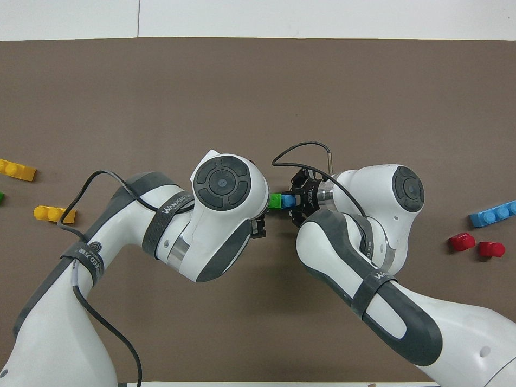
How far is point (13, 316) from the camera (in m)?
0.821
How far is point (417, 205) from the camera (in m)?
0.539
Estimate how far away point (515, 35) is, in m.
0.902
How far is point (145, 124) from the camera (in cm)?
87.7
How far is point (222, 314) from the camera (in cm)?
82.7
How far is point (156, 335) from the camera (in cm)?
81.9
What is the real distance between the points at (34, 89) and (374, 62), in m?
0.816
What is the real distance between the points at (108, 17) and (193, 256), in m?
0.751
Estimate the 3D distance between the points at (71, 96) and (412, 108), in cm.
81.3
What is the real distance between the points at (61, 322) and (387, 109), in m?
0.760
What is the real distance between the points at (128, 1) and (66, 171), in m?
0.441
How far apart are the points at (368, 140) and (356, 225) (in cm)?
39.7
